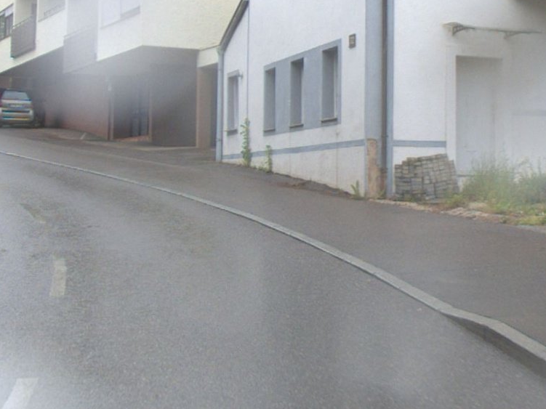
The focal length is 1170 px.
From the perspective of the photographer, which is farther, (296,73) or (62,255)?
(296,73)

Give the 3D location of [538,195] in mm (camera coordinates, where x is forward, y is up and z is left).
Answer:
(17644, 128, -4035)

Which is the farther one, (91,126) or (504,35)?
(91,126)

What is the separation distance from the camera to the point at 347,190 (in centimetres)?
1995

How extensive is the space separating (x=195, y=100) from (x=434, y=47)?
2093cm

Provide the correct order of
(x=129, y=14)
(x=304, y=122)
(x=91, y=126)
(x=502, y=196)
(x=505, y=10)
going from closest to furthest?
1. (x=502, y=196)
2. (x=505, y=10)
3. (x=304, y=122)
4. (x=129, y=14)
5. (x=91, y=126)

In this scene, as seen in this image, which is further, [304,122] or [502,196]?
[304,122]

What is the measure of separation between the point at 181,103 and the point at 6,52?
50.8 ft

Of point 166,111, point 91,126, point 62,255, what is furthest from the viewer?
point 91,126

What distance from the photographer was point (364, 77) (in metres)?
19.2

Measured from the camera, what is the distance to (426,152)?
63.4 feet

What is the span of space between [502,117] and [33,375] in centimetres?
1375

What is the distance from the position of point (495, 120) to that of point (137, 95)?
2500cm

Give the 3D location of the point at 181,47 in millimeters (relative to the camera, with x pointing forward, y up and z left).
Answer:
(34753, 4410, 2699)

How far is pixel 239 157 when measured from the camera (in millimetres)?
27018

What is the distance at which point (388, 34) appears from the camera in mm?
19063

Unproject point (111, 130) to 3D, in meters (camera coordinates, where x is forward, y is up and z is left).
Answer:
(43.27, 2.58, 5.84)

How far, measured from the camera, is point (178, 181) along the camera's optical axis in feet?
80.8

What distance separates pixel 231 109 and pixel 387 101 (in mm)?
9277

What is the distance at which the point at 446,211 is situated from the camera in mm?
16898

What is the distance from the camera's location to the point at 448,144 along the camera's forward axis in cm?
1940

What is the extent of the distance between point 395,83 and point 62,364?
12242 millimetres

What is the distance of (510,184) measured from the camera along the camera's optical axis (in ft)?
55.7
